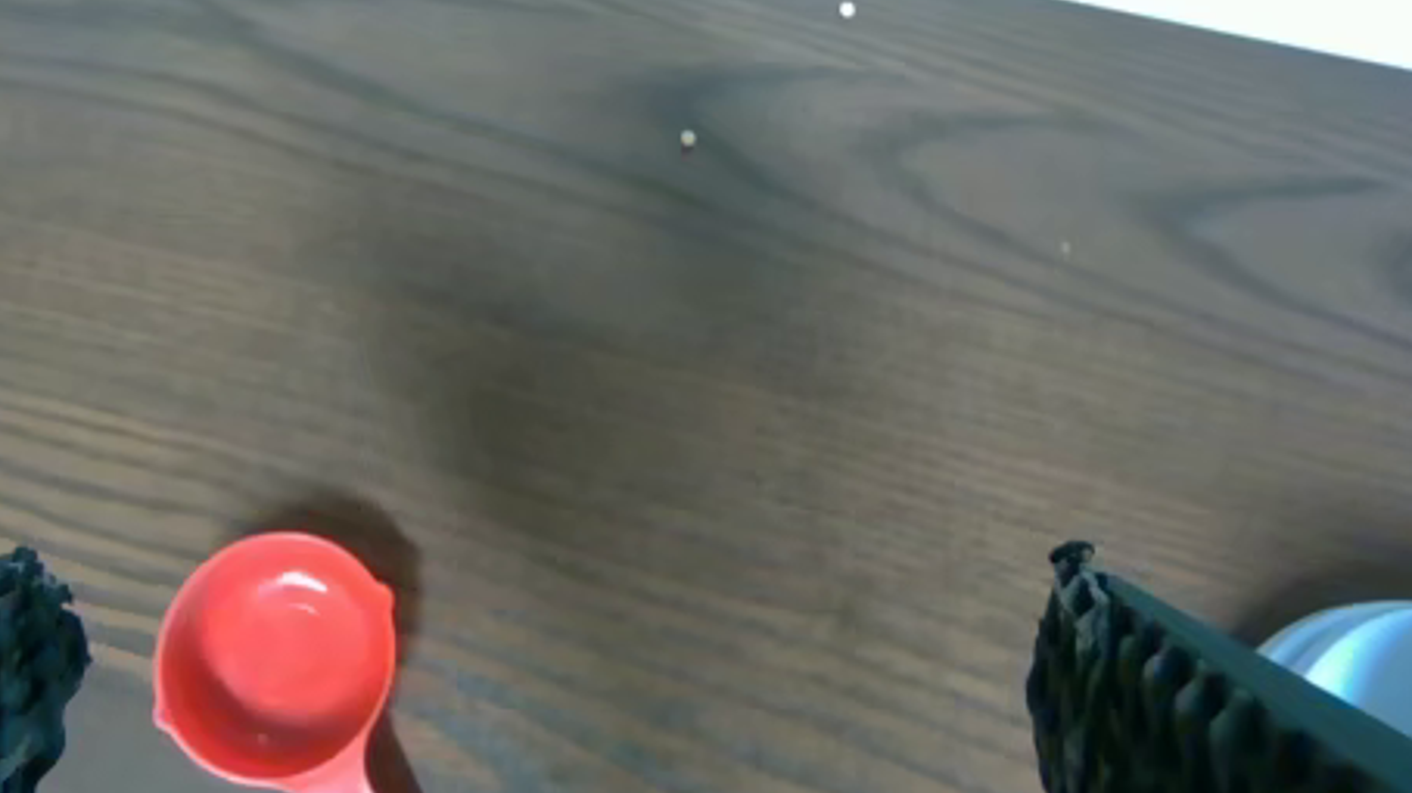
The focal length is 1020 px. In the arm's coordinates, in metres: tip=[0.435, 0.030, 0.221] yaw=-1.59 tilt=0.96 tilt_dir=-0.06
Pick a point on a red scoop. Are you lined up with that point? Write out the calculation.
Red scoop: at (278, 645)
Where the gripper would land if it went straight down: (513, 763)
Gap right in the picture ≈ -0.070 m
Gap up in the picture ≈ 0.030 m
Picture right, in the arm's axes = (cos(yaw), sin(yaw)) = (cos(-1.59), sin(-1.59)) = (-0.019, -1.000)
Picture up, in the arm's axes = (-sin(yaw), cos(yaw)) = (1.000, -0.019)
Move = gap right · picture right + gap up · picture up = -0.070 · (-0.019, -1.000) + 0.030 · (1.000, -0.019) = (0.031, 0.069) m
Target = tip + move = (0.435, 0.030) + (0.031, 0.069) = (0.466, 0.099) m
Length of the move = √(0.031² + 0.069²) = 0.076 m
Lined up (within 0.02 m)? 0.076 ≥ 0.02, so no
